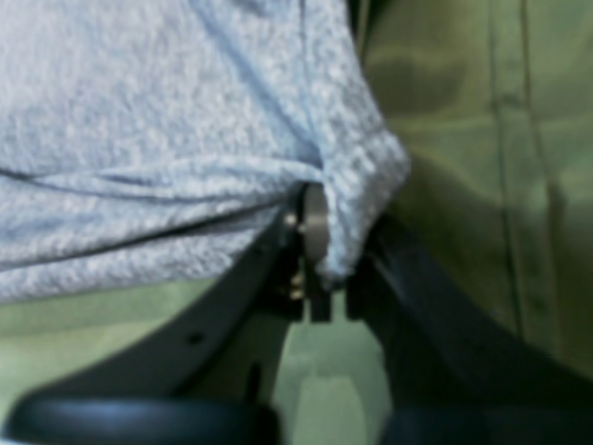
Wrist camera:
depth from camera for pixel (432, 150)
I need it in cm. 13.4
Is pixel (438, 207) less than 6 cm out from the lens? nope
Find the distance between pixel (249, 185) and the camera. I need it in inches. 5.4
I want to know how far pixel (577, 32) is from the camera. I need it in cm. 12.5
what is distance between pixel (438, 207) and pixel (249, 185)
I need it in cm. 7.6
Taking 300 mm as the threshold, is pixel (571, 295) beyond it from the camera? nope
